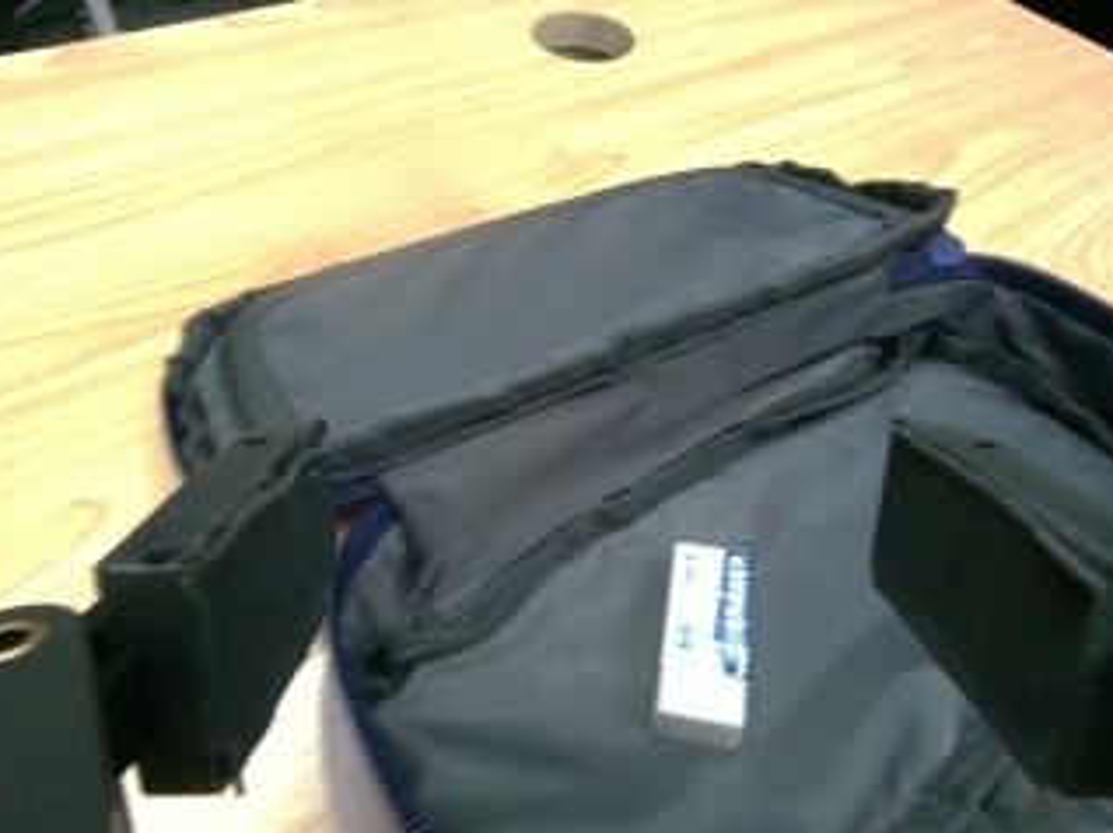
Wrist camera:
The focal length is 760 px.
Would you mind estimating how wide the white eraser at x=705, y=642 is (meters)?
about 0.017 m
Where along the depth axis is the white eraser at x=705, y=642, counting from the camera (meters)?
about 0.160 m
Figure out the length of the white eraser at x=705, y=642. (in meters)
about 0.043 m
